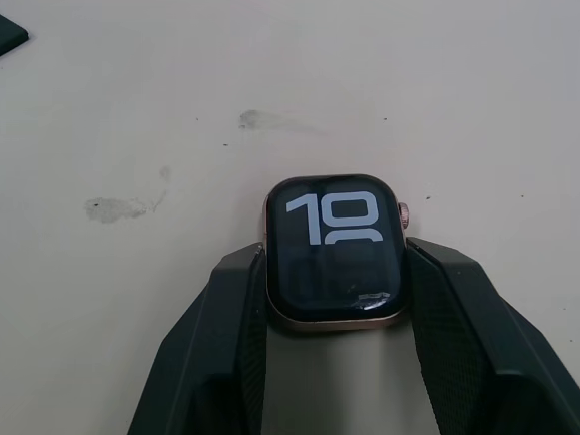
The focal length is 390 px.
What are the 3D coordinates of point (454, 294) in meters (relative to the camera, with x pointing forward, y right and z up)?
(0.069, 0.029, -0.013)

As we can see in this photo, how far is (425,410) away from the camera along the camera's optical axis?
0.271 feet

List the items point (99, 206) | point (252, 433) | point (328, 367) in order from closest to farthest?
point (252, 433)
point (328, 367)
point (99, 206)

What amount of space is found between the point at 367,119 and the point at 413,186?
2.8cm

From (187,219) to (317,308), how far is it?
45mm

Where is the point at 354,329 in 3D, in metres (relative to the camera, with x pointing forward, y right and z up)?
(0.090, 0.015, -0.025)

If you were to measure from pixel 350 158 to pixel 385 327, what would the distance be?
51 millimetres

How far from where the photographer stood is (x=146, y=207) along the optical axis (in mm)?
111

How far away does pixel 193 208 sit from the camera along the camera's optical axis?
11.1 centimetres

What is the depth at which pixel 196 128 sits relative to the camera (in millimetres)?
126

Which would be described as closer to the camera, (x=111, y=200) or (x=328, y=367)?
(x=328, y=367)

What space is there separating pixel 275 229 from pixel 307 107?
0.052 meters

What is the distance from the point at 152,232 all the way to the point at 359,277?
0.056 meters

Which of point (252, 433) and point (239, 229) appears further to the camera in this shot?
point (239, 229)

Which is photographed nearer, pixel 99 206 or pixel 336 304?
pixel 336 304

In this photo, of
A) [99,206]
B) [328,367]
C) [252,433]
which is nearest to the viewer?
[252,433]

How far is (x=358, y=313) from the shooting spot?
3.42 inches

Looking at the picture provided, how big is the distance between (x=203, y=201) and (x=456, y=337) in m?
0.073

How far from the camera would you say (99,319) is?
9.4cm

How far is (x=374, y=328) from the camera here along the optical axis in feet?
0.295

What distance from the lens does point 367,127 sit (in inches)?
4.88

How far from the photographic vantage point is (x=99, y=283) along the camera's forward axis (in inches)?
3.91

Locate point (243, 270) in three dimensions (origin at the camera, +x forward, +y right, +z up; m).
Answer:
(0.081, -0.009, -0.011)
